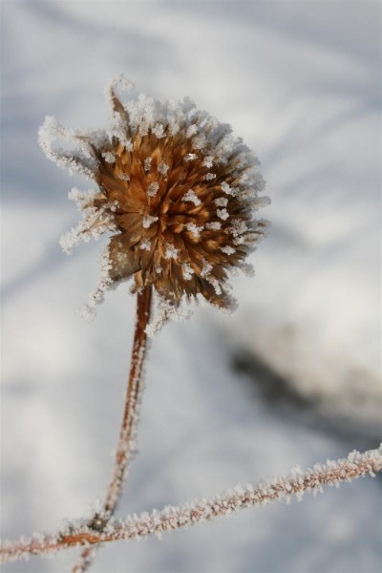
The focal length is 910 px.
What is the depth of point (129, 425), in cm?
11.1
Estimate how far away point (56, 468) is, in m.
0.142
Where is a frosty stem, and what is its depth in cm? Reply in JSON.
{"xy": [130, 401], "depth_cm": 11.1}
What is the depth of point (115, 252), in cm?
10.9
